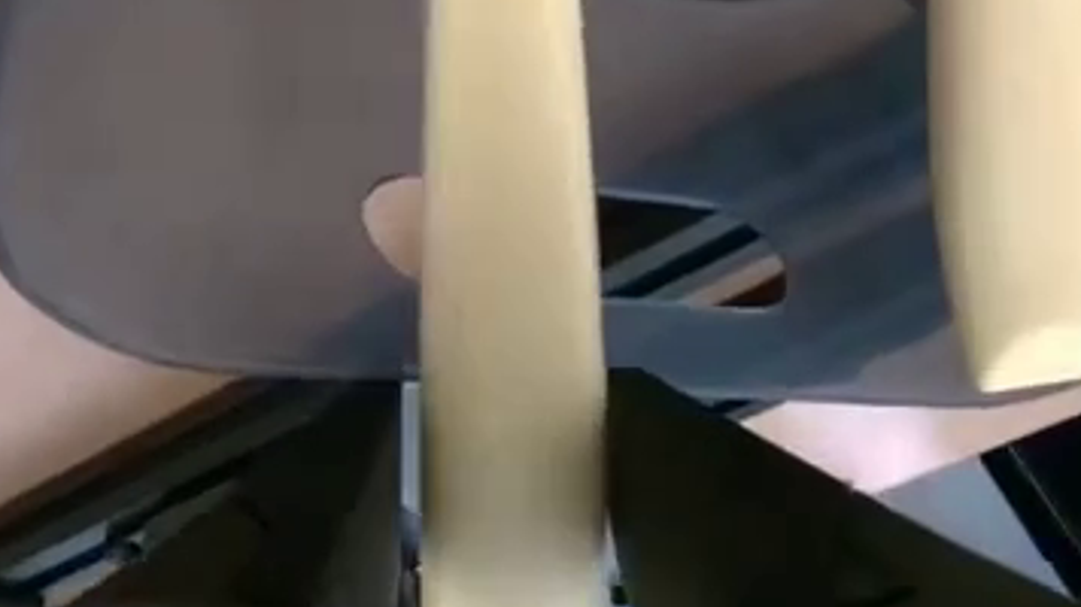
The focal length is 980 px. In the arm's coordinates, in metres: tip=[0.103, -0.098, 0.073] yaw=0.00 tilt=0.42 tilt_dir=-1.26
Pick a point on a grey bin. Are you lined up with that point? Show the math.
Grey bin: pixel (192, 128)
Where the gripper would land: (499, 405)
Error right in the picture ≈ -0.039 m
Error up in the picture ≈ -0.021 m, after correcting for the viewing angle (in raw pixels, the point is above the landing spot)
Picture right, in the arm's axes = (cos(yaw), sin(yaw)) = (cos(0.00), sin(0.00)) = (1.000, 0.000)
Picture up, in the arm's axes = (-sin(yaw), cos(yaw)) = (0.000, 1.000)
Move = error right × picture right + error up × picture up = -0.039 × (1.000, 0.000) + (-0.021) × (0.000, 1.000) = (-0.039, -0.021) m
Goal = tip + move = (0.103, -0.098) + (-0.039, -0.021) = (0.064, -0.119) m
Distance to move = √((-0.039)² + (-0.021)²) = 0.044 m
Lined up (within 0.02 m)? 0.044 ≥ 0.02, so no
